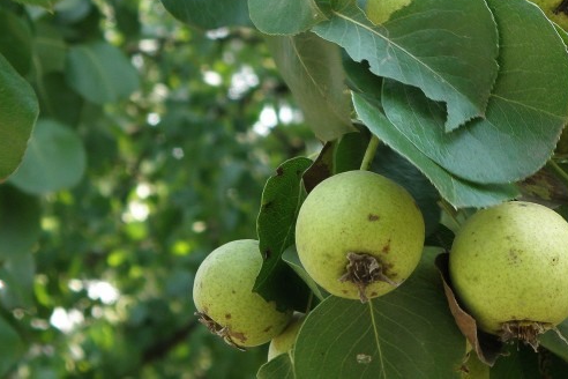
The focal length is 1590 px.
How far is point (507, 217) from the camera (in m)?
0.41
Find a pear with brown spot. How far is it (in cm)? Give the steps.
Position in the image: (359, 235)
Edge pixels: (305, 200), (413, 270)
Size in pixels = sqrt((413 - 305)^2 + (270 - 200)^2) = 129 px
True size: about 3.3 cm
Depth = focal length * true size / size in pixels = 1590 * 3.3 / 129 = 40.7 cm
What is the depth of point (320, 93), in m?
0.46
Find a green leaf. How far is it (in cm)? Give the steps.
Position in the image: (507, 109)
Edge pixels: (440, 164), (560, 37)
Size in pixels = sqrt((560 - 440)^2 + (164 - 37)^2) = 175 px
True size: about 4.6 cm
Depth = focal length * true size / size in pixels = 1590 * 4.6 / 175 = 41.8 cm
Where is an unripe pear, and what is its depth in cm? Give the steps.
Position in the image: (517, 269)
Edge pixels: (487, 208), (546, 329)
Size in pixels = sqrt((546 - 487)^2 + (329 - 208)^2) = 135 px
True size: about 3.5 cm
Depth = focal length * true size / size in pixels = 1590 * 3.5 / 135 = 41.2 cm
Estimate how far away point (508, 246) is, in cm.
40.8
